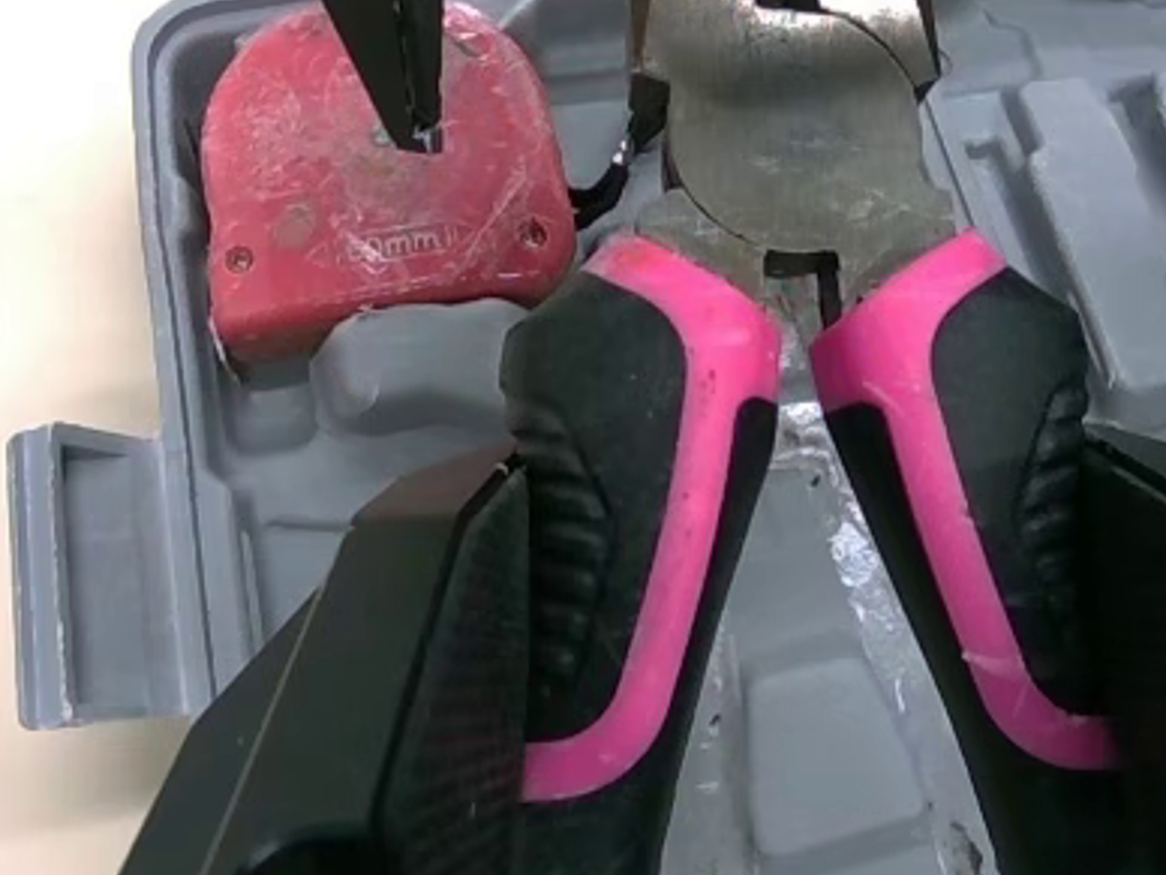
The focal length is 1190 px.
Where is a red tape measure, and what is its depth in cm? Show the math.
Position in the image: (374, 187)
Endpoints: (205, 202), (554, 126)
Size in the image = sqrt((554 - 205)**2 + (202 - 126)**2) = 357 px
True size ~ 5.8 cm
Depth = focal length * true size / size in the image = 1190 * 5.8 / 357 = 19.3 cm
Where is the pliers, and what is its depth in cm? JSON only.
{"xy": [779, 187], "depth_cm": 10.6}
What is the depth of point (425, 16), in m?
0.10
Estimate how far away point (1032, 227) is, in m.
0.21
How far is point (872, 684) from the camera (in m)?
0.18
